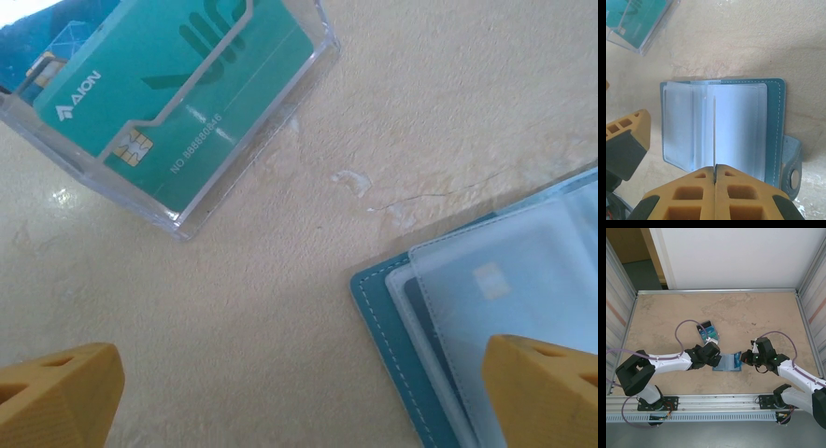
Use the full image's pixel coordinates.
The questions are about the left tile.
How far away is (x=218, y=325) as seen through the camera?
0.456 ft

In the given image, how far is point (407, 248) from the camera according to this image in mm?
135

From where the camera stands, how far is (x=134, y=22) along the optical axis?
0.375 feet

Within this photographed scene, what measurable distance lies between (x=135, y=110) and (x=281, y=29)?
0.061 meters

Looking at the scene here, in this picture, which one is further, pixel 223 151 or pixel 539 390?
pixel 223 151

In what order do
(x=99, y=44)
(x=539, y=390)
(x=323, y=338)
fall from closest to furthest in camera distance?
(x=539, y=390), (x=99, y=44), (x=323, y=338)

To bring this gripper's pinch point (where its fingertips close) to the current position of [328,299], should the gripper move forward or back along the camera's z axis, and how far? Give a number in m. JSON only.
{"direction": "forward", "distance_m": 0.042}

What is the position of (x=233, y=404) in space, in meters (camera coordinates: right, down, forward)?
(-0.022, 0.067, 0.133)

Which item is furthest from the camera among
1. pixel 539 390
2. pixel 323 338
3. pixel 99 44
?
pixel 323 338

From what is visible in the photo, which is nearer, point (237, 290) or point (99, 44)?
point (99, 44)

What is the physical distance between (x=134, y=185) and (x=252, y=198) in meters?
0.044

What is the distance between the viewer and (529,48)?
0.471 ft

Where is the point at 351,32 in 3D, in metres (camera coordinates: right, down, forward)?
(0.024, -0.082, 0.156)

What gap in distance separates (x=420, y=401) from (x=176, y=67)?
140 mm

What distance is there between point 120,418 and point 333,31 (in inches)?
7.02

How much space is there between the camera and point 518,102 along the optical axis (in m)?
0.140

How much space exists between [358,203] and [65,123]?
10.3 cm

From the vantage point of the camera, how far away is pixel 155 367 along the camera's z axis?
0.456 feet

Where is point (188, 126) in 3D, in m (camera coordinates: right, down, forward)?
(-0.038, -0.034, 0.130)

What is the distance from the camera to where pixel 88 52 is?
112 millimetres

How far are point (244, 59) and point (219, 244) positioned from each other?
0.071m

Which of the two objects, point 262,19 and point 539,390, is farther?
point 262,19

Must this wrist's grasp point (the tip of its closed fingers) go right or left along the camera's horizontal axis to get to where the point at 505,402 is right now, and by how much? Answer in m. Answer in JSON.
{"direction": "right", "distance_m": 0.049}

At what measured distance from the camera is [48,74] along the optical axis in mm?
118

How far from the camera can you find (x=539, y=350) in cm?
8.1

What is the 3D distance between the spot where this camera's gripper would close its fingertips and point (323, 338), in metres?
0.041

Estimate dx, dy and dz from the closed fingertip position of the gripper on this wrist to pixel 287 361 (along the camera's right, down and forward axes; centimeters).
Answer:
(-0.3, 1.7, 3.9)
